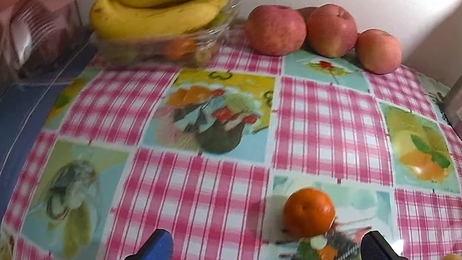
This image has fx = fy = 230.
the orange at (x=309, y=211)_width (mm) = 37
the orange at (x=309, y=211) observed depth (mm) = 149
